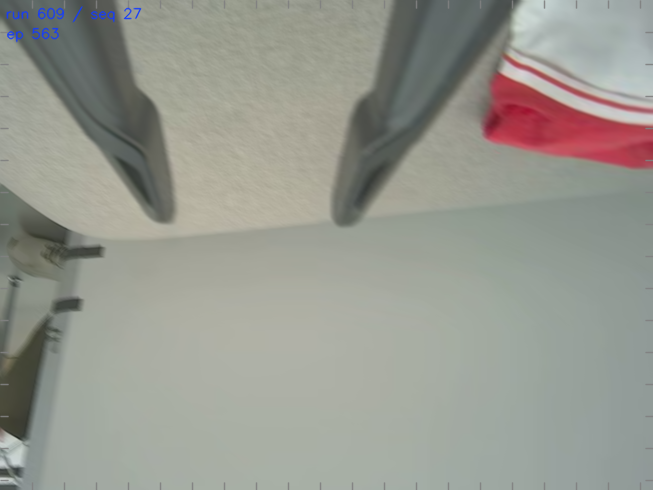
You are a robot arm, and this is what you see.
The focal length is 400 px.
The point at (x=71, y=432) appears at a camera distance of 0.503 metres.
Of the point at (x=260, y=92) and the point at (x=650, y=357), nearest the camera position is the point at (x=260, y=92).
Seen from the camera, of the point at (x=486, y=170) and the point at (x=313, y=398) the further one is the point at (x=313, y=398).
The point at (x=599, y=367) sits 0.626 metres from the camera.
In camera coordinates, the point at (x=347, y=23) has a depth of 0.237 metres.
